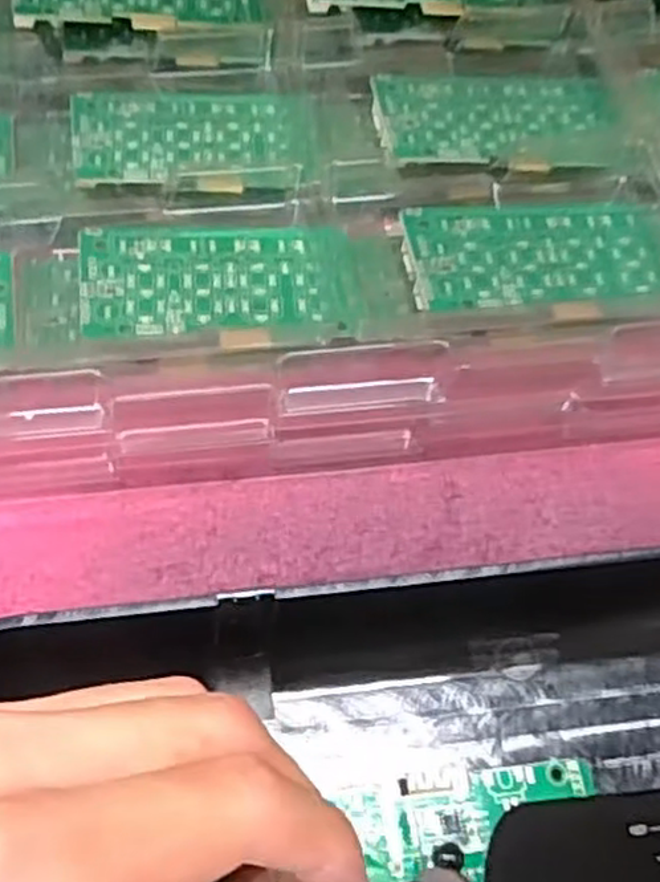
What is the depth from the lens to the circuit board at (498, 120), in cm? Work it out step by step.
Edges: (373, 120), (621, 123)
Actual span parallel to the image plane ~ 9.5 cm
Apparent span = sqrt((621 - 373)**2 + (123 - 120)**2) = 248 px
Focal length ~ 860 px
Distance from the camera = focal length * actual span / apparent span = 860 * 9.5 / 248 = 32.9 cm
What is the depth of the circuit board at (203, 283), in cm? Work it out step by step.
Edges: (78, 286), (354, 274)
Actual span parallel to the image plane ~ 9.3 cm
Apparent span = sqrt((354 - 78)**2 + (286 - 274)**2) = 276 px
Distance from the camera = focal length * actual span / apparent span = 860 * 9.3 / 276 = 29.0 cm
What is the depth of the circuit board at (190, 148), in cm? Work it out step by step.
Edges: (70, 139), (311, 145)
Actual span parallel to the image plane ~ 9.0 cm
Apparent span = sqrt((311 - 70)**2 + (145 - 139)**2) = 241 px
Distance from the camera = focal length * actual span / apparent span = 860 * 9.0 / 241 = 32.1 cm
